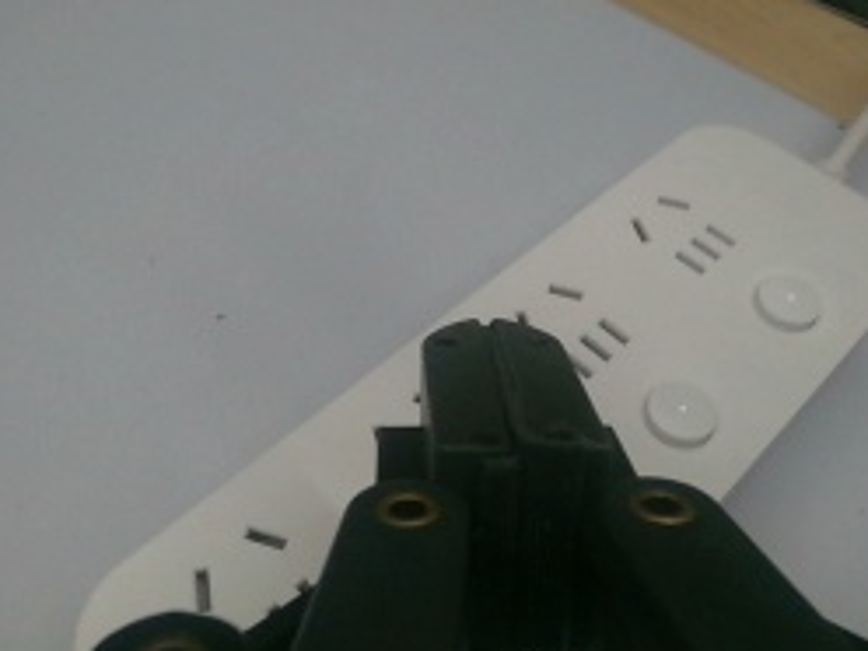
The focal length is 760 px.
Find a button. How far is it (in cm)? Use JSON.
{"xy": [680, 414], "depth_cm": 15.3}
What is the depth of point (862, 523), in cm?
17.9
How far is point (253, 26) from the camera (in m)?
0.28
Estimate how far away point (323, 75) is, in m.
0.27
